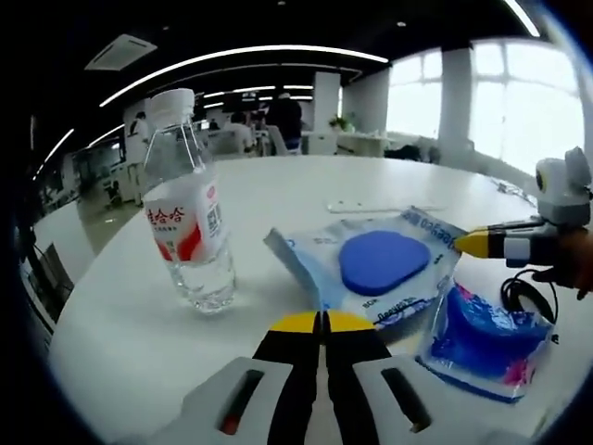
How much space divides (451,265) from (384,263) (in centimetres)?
8.1

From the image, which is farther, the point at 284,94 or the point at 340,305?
the point at 284,94

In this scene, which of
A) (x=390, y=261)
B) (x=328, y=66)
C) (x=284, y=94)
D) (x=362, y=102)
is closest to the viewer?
(x=390, y=261)

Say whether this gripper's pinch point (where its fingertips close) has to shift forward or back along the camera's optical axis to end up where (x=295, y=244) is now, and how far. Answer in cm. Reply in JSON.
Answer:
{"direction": "forward", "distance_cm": 4.6}

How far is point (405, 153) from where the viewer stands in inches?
87.12

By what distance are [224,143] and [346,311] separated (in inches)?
97.81

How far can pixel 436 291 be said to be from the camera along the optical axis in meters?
0.143

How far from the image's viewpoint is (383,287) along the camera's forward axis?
5.67 inches

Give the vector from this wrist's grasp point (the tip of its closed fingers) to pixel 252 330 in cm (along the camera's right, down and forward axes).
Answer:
(-4.9, 3.4, 1.5)

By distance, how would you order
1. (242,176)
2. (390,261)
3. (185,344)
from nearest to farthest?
(185,344)
(390,261)
(242,176)

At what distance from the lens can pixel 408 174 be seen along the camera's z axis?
631 mm

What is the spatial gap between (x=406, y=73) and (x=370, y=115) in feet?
5.631

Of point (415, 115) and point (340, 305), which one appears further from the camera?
point (415, 115)

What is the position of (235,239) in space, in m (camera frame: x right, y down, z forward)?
(-0.109, 0.016, 0.253)

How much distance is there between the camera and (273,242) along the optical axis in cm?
17.0

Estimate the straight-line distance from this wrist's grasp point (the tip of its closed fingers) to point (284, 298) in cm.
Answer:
5.7

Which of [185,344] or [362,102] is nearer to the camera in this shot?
[185,344]

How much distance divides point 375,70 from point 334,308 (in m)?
5.604

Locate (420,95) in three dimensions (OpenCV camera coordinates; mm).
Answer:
(1892, -2394, 2575)

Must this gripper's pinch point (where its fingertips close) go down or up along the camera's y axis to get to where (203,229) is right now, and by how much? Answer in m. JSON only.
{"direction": "up", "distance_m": 0.049}

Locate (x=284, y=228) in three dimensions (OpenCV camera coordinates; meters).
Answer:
(-0.044, 0.001, 0.282)

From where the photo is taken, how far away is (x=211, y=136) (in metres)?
1.999

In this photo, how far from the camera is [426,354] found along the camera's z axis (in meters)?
0.109

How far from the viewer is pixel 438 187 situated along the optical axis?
527 mm

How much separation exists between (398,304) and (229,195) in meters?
0.393

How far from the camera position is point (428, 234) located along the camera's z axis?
0.702ft

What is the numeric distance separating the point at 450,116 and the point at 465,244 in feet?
10.188
